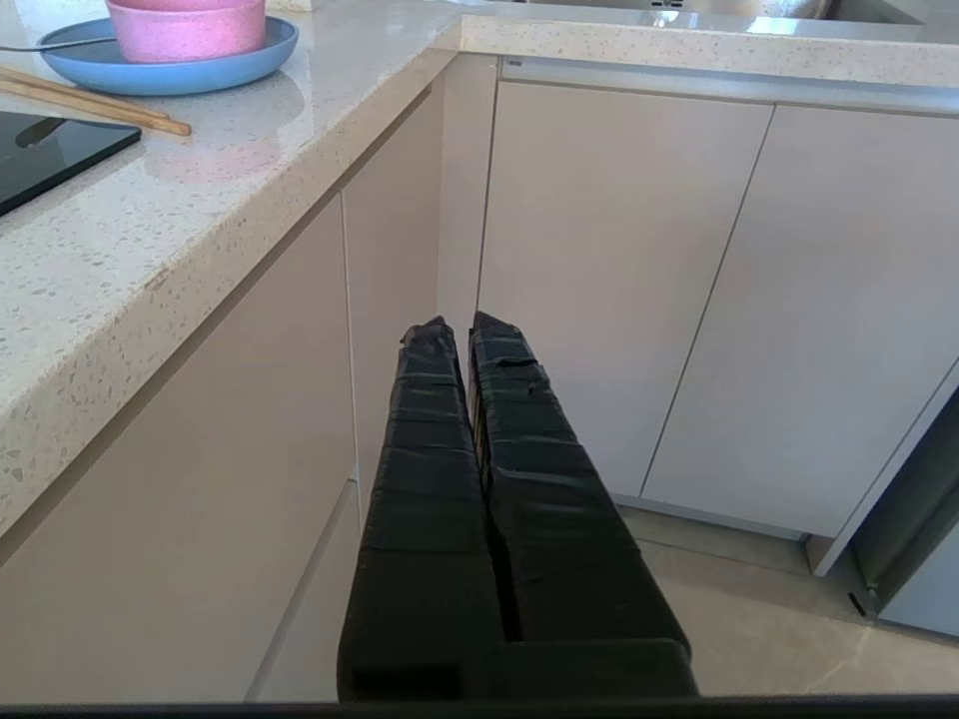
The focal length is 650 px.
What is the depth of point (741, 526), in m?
1.124
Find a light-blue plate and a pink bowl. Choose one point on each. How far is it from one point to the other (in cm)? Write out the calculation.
Light-blue plate: pixel (91, 66), depth ≈ 42.8 cm
Pink bowl: pixel (171, 31), depth ≈ 43.0 cm
Offset in the image plane ≈ 5.7 cm
Depth offset = 43.0 - 42.8 = 0.2 cm
Total distance = sqrt(offset in the image plane^2 + depth offset^2) = sqrt(5.7^2 + 0.2^2) = 5.7 cm
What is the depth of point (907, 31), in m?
0.665
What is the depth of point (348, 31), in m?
0.618
